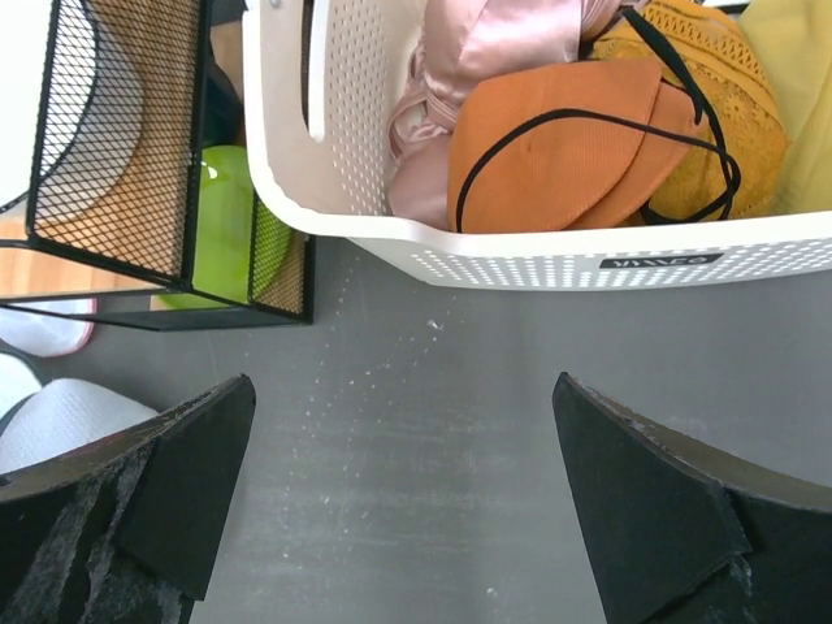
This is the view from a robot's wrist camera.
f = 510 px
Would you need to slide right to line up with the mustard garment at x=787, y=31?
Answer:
yes
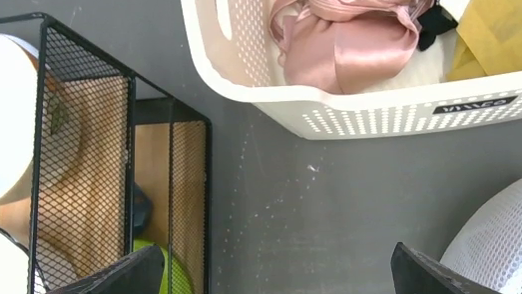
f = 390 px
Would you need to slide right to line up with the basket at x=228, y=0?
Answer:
no
